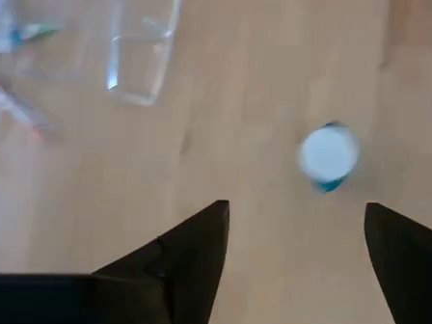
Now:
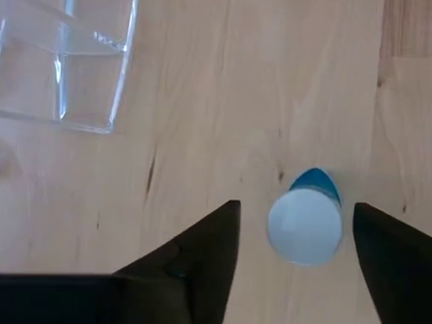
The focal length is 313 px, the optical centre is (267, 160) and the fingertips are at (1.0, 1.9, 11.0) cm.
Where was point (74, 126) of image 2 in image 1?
[124, 97]
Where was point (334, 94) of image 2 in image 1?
[344, 74]
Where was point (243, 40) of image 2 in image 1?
[268, 30]
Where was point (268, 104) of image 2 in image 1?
[288, 81]
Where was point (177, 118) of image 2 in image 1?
[212, 91]
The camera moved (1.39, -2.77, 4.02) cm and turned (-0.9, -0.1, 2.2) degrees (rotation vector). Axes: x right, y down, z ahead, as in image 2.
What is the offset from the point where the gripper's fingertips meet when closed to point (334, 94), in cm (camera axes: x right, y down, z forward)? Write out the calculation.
Same point in image 1: (344, 74)
Lens distortion: small
Without the rotation = (344, 74) rotated by (0.9, 0.1, -2.2) degrees = (341, 66)
Parallax in y = 66 - 94 = -28 px
Pixels from centre = 66 - 160 = -94 px
Depth = (focal length × move down - pixels from centre × move ahead) / parallax = (313 × (-2.77) - (-94) × 4.02) / (-28) = (-867.01 - (-377.88)) / (-28) = -489.13 / (-28) = 17.5 cm
Right of the camera = (x - centre x) × depth / focal length = (334 - 267) × 17.5 / 313 = 3.7 cm
Down from the camera = (y - centre y) × depth / focal length = (94 - 160) × 17.5 / 313 = -3.7 cm
Offset = (right, down, depth) - fingertips = (3.7, -3.7, 17.5) - (1.0, 1.9, 11.0) = (2.7, -5.6, 6.5) cm
Would the fingertips close on that exact spot? no
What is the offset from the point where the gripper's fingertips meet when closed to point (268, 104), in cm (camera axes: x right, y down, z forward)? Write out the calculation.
Same point in image 1: (288, 81)
Lens distortion: small
Without the rotation = (288, 81) rotated by (0.9, 0.1, -2.2) degrees = (285, 75)
Parallax in y = 75 - 104 = -29 px
Pixels from centre = 75 - 160 = -85 px
Depth = (focal length × move down - pixels from centre × move ahead) / parallax = (313 × (-2.77) - (-85) × 4.02) / (-29) = (-867.01 - (-341.7)) / (-29) = -525.31 / (-29) = 18.1 cm
Right of the camera = (x - centre x) × depth / focal length = (268 - 267) × 18.1 / 313 = 0.1 cm
Down from the camera = (y - centre y) × depth / focal length = (104 - 160) × 18.1 / 313 = -3.2 cm
Offset = (right, down, depth) - fingertips = (0.1, -3.2, 18.1) - (1.0, 1.9, 11.0) = (-0.9, -5.1, 7.1) cm
Would the fingertips close on that exact spot? no
